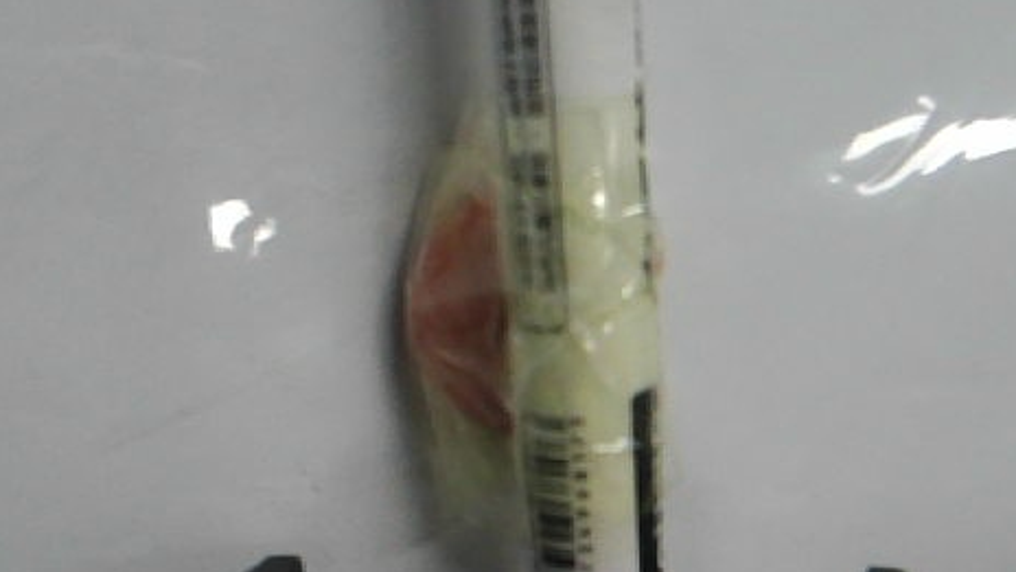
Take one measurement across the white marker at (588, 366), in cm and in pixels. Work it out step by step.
Real span ≈ 1.5 cm
Opposite edges: (513, 371), (657, 363)
Span in the image = sqrt((657 - 513)^2 + (371 - 363)^2) = 144 px
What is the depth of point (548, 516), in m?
0.112
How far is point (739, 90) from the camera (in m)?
0.127
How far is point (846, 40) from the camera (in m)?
0.131
